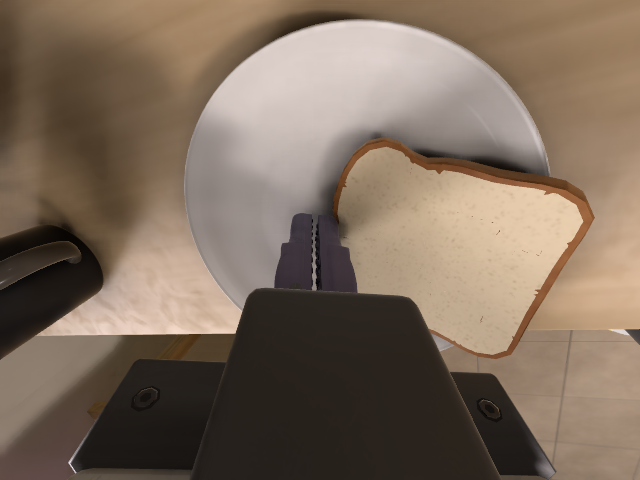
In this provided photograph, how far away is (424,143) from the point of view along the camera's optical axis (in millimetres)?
138

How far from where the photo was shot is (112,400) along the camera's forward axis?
0.051 metres

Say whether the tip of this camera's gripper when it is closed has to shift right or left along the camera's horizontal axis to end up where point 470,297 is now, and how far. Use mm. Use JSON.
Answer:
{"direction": "right", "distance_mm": 84}

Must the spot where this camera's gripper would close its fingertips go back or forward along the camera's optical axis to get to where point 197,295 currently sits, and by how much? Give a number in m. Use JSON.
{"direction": "forward", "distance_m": 0.071}

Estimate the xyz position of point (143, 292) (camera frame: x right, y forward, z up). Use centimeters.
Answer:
(-16.2, 25.5, -4.8)

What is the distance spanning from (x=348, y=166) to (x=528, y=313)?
0.375ft

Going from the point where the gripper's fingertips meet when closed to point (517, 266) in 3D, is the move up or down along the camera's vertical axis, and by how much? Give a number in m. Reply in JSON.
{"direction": "down", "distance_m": 0.021}

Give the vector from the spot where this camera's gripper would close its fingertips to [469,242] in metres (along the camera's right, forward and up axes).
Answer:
(0.078, -0.029, -0.009)

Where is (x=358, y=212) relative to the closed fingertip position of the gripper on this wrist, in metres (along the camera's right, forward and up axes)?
(0.024, -0.018, 0.007)

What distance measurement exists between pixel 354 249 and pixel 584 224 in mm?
100

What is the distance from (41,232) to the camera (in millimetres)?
227

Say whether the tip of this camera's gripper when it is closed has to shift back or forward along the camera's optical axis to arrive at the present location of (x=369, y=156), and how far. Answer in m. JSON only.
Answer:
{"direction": "back", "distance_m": 0.032}

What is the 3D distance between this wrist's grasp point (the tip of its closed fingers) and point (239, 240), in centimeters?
5.6

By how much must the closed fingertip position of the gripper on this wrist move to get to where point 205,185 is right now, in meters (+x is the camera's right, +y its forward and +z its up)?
(-0.066, 0.002, 0.025)

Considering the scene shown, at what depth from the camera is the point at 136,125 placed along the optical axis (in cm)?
18.1

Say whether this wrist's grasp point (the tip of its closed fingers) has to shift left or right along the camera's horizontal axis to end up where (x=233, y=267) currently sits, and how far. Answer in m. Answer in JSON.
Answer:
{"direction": "left", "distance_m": 0.058}

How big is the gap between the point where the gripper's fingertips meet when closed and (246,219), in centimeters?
4.7

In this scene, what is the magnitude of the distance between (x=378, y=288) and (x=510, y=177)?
88 mm

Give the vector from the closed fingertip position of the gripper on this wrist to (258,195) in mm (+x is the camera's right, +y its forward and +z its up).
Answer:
(-35, 6, 20)

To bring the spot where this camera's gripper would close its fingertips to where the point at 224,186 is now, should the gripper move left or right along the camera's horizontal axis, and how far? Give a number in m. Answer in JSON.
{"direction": "left", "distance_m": 0.056}
